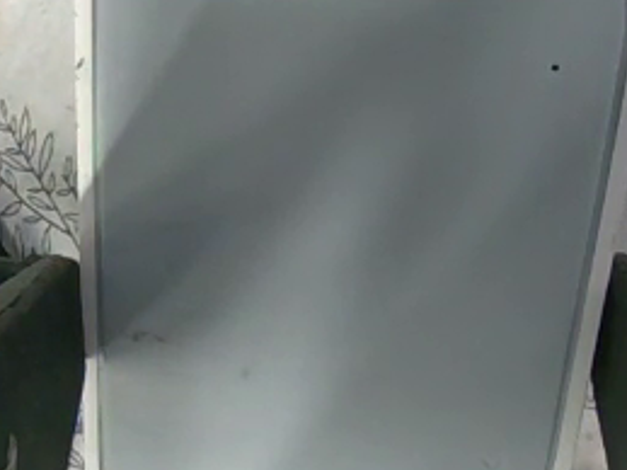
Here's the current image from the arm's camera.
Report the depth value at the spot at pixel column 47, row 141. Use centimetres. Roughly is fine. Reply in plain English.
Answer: The camera is separated from the spot at pixel column 47, row 141 by 19 centimetres.
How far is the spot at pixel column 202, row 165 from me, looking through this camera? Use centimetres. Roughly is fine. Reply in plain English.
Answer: From the viewpoint of this photo, the spot at pixel column 202, row 165 is 14 centimetres away.
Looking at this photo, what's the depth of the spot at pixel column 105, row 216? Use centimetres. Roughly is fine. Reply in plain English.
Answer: The spot at pixel column 105, row 216 is at a depth of 14 centimetres.
